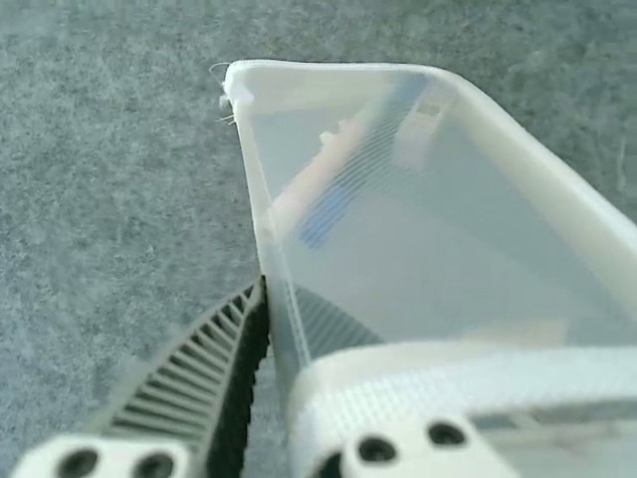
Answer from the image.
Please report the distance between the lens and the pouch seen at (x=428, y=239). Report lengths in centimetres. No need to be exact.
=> 19 centimetres
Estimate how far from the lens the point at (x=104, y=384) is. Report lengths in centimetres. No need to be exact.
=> 24 centimetres
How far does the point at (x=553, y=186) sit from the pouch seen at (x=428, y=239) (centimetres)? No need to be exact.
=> 6 centimetres
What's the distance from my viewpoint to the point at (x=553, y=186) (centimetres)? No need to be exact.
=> 19 centimetres
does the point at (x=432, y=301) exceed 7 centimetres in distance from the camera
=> yes
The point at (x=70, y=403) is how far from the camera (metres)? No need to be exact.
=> 0.24 metres
